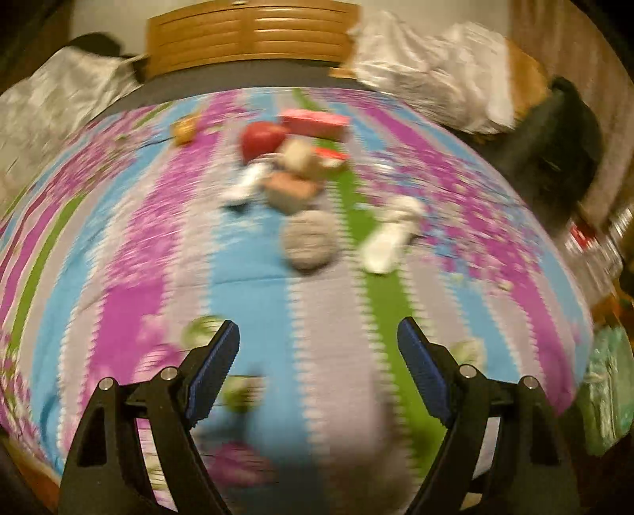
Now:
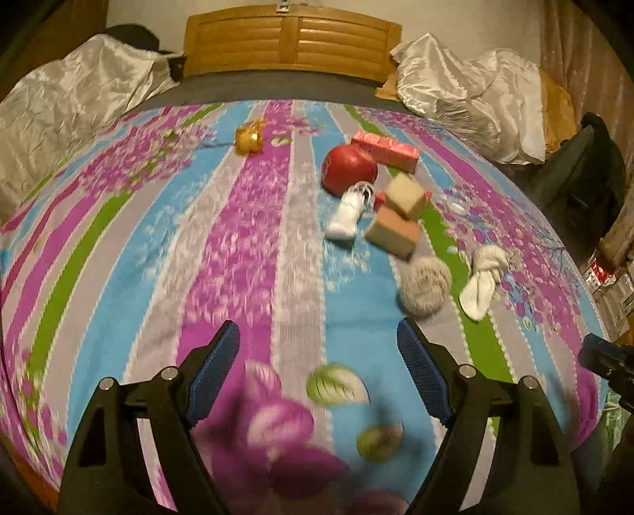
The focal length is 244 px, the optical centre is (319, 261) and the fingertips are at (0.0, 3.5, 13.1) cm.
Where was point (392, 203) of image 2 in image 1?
[287, 166]
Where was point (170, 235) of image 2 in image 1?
[108, 223]
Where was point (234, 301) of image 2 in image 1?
[143, 268]
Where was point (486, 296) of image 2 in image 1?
[393, 249]
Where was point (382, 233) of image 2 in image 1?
[274, 195]
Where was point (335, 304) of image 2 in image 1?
[220, 263]
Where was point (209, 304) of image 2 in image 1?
[124, 273]
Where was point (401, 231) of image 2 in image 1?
[288, 190]
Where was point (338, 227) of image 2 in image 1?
[228, 194]
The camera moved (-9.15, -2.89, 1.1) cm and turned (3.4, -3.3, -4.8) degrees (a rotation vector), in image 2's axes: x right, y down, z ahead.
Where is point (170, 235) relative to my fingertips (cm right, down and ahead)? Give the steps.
Match in image 1: (108, 223)
Lens distortion: too large to triangulate
Depth by eye: about 22.7 cm
Right of the camera: about -16.1 cm
Down from the camera: about -2.8 cm
From the fingertips = (right, down, depth) - fingertips = (-16.1, -2.8, 22.7) - (0.0, 3.5, 13.1) = (-16.1, -6.3, 9.6) cm
If I closed now, would that point be between the fingertips? no
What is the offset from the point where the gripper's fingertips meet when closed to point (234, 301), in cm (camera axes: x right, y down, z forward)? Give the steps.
Match in image 1: (143, 268)
Lens distortion: too large to triangulate
Depth by eye: about 18.9 cm
Right of the camera: about -6.9 cm
Down from the camera: about 3.3 cm
From the fingertips = (right, down, depth) - fingertips = (-6.9, 3.3, 18.9) - (0.0, 3.5, 13.1) = (-6.9, -0.2, 5.8) cm
If I closed now, would that point be between the fingertips? no
